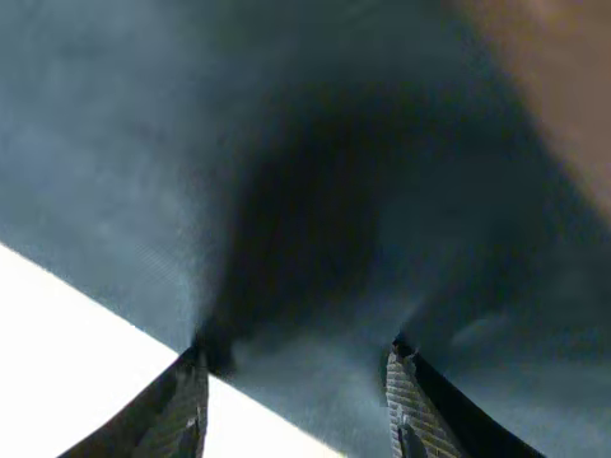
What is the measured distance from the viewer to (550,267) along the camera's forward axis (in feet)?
0.298

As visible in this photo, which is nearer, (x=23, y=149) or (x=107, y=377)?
(x=23, y=149)

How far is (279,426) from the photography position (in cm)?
12.3

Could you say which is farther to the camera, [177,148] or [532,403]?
[532,403]

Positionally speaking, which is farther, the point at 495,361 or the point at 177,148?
the point at 495,361

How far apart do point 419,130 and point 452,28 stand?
0.058 ft

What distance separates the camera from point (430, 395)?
2.74 inches

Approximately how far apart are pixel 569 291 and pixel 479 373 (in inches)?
1.20

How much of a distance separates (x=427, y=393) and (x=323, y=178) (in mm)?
44

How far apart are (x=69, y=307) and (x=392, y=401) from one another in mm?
86

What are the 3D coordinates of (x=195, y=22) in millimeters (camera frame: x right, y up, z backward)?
(-19, 36, -71)

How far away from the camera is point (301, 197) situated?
0.284ft

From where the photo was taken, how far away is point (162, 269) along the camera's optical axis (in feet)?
0.322

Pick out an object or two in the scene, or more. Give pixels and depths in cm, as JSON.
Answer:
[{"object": "black fabric", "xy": [323, 191], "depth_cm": 8.5}]

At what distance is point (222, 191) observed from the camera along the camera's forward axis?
3.43 inches

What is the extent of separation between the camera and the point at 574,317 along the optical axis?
9.7 centimetres

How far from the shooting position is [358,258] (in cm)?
9.2

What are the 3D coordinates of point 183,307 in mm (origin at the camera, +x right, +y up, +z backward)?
(-30, -20, -103)
